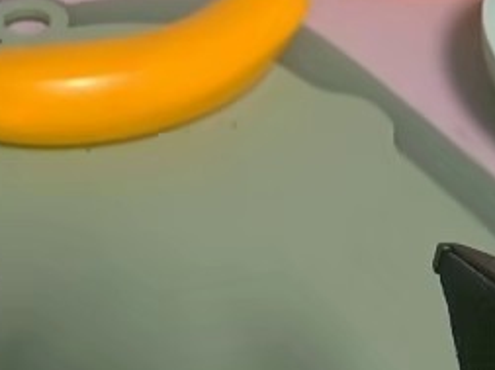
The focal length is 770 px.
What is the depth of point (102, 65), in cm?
25.7
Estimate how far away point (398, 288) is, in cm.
22.9
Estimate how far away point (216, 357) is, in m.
0.210
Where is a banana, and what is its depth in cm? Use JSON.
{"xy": [147, 81], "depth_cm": 26.0}
